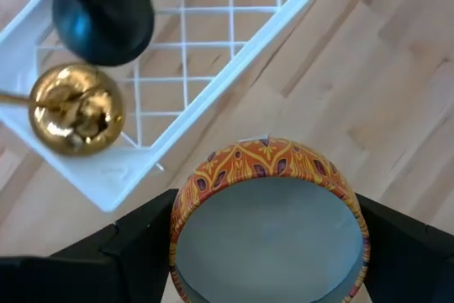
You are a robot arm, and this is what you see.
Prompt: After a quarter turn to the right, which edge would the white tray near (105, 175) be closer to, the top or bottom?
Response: top

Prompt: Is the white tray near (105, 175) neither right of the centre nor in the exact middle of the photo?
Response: yes

